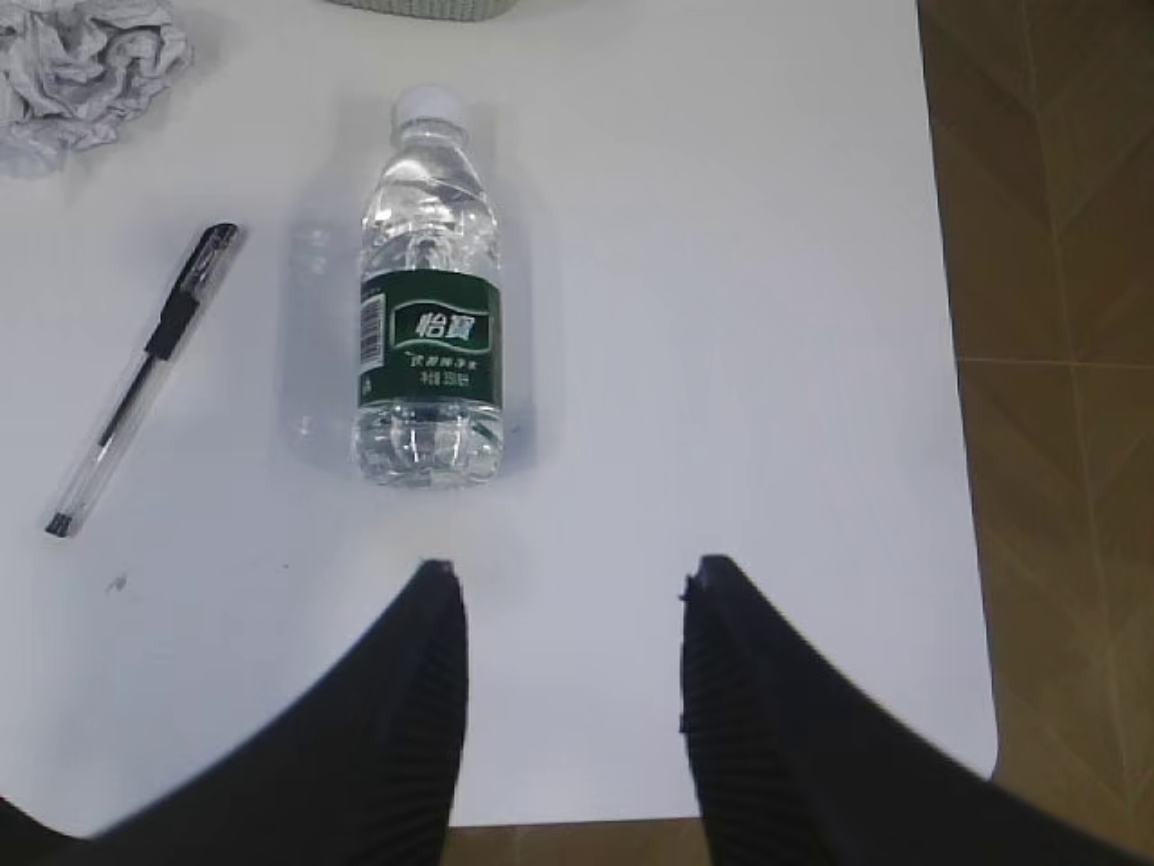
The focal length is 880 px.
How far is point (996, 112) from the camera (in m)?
1.344
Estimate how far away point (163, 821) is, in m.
0.064
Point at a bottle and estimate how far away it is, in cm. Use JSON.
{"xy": [430, 432], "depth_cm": 35.0}
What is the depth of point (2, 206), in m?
0.395
